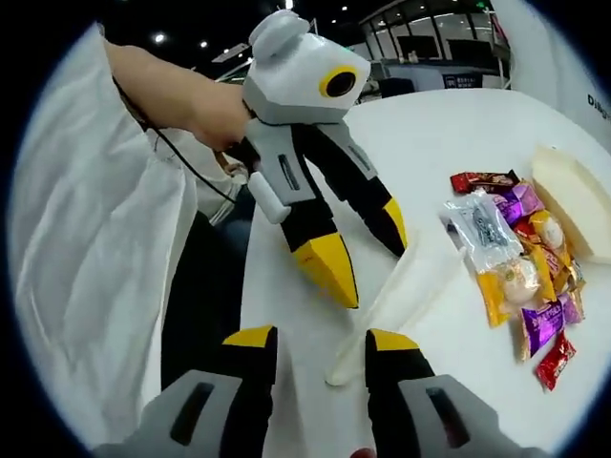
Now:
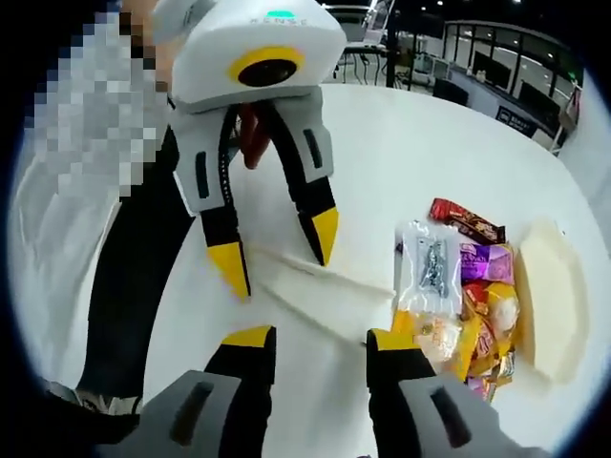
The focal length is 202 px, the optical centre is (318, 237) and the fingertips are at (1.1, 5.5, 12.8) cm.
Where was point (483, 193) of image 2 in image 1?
[479, 151]
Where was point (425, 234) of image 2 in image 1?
[463, 206]
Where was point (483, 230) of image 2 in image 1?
[499, 181]
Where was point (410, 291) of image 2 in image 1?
[478, 255]
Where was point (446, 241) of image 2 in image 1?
[481, 204]
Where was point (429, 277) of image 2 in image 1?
[485, 236]
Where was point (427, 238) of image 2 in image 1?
[466, 208]
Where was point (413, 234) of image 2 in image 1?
[454, 211]
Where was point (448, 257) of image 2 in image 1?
[489, 214]
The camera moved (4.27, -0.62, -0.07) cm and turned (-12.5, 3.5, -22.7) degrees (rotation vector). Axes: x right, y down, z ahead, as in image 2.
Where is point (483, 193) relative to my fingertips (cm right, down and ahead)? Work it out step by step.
In image 1: (479, 151)
Lens distortion: too large to triangulate
Estimated depth ≈ 20.1 cm
Right of the camera ≈ 22.4 cm
Down from the camera ≈ -6.1 cm
Offset = (right, down, depth) - fingertips = (22.4, -6.1, 20.1) - (1.1, 5.5, 12.8) = (21.3, -11.6, 7.3) cm
Between the fingers? no
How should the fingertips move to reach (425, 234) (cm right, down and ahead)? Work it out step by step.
In image 1: (463, 206)
Lens distortion: too large to triangulate
Estimated depth ≈ 16.0 cm
Right of the camera ≈ 9.4 cm
Down from the camera ≈ -0.3 cm
Offset = (right, down, depth) - fingertips = (9.4, -0.3, 16.0) - (1.1, 5.5, 12.8) = (8.3, -5.8, 3.2) cm
Between the fingers? no
